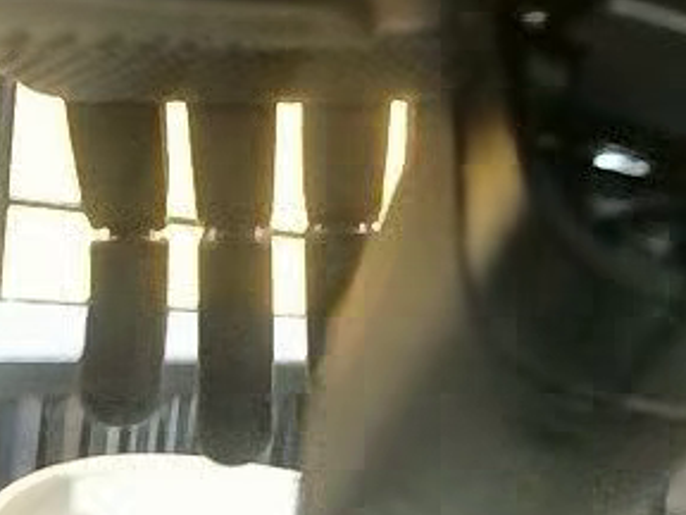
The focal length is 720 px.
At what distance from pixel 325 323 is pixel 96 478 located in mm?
74

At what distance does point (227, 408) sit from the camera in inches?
5.04

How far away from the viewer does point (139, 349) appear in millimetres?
123

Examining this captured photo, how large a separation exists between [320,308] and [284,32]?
6.1 cm

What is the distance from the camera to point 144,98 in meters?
0.085

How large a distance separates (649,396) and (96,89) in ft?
0.212

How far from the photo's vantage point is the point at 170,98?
3.40 inches

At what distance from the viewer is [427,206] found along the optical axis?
2.48 inches

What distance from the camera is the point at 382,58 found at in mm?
69

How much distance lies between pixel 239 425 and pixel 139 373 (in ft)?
0.068

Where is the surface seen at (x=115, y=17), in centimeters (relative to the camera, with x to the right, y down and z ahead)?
(-2.0, -2.1, 6.5)

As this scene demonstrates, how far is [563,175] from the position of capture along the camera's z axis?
0.053 m

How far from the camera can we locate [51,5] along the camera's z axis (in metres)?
0.063

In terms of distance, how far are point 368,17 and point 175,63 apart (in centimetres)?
2.3

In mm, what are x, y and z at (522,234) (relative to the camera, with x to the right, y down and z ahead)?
(13, -1, 53)

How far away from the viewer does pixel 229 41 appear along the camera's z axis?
0.069 meters

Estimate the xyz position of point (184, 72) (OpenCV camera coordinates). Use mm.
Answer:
(-17, -19, 77)
